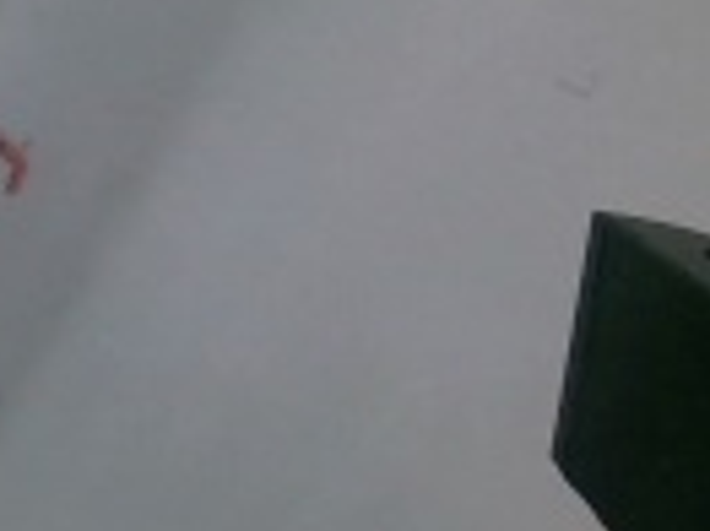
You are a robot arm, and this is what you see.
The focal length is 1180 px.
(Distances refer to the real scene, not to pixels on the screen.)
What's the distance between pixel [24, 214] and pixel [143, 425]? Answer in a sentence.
They're about 4.7 cm apart.
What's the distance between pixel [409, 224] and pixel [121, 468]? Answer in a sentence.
They're about 7.0 cm apart.
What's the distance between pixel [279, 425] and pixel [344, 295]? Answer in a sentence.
They're about 2.8 cm apart.
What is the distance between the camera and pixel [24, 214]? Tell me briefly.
Estimated at 20.6 cm.
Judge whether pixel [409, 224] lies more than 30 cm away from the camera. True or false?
False.
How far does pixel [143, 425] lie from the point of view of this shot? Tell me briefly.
Looks like 22.1 cm.
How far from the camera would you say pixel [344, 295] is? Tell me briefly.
22.5 cm from the camera.
